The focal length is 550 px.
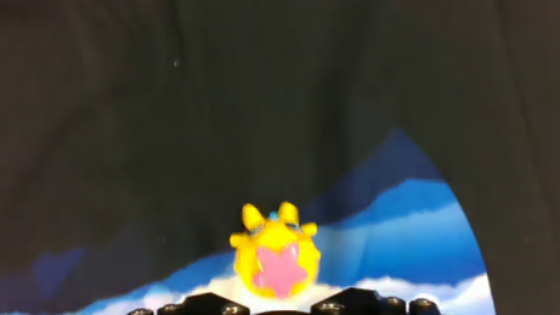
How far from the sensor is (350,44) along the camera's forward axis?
37.2 cm

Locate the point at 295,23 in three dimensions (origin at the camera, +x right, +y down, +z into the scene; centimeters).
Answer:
(1.1, -9.0, 37.1)

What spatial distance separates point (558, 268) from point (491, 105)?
121 millimetres

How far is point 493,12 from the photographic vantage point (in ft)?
1.237

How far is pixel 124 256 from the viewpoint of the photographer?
361 millimetres

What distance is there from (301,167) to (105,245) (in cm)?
13.9

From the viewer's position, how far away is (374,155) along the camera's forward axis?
371 mm

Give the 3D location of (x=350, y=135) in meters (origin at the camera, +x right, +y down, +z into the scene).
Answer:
(0.048, -0.015, 0.370)

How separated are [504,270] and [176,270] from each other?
22.2 cm

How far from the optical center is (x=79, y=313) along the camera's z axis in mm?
359

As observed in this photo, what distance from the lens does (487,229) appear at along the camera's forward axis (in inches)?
14.75

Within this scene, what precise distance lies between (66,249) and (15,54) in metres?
0.132

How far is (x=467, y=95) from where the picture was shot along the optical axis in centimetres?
37.5

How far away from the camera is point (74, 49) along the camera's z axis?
1.194ft

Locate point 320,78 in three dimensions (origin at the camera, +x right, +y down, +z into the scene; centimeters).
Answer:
(2.7, -5.3, 37.0)

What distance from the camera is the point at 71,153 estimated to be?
1.188 ft

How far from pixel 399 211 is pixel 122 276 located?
0.189m
